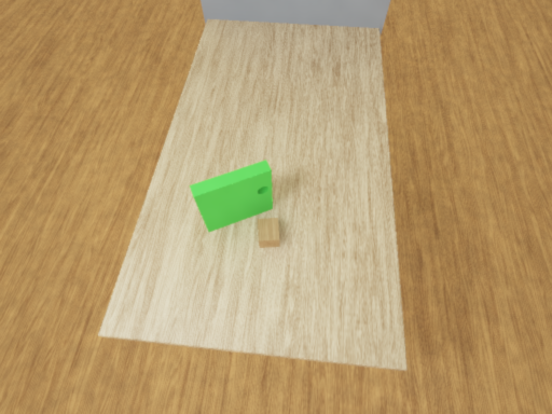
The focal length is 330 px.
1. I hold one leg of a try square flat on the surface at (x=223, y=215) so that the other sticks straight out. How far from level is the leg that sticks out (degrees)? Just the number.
0
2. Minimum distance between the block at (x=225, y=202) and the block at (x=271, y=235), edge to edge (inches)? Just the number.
1.1
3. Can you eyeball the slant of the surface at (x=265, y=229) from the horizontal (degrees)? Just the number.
0
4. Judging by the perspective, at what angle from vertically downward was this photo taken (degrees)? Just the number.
29
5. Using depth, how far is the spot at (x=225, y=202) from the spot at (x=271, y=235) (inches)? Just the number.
4.7
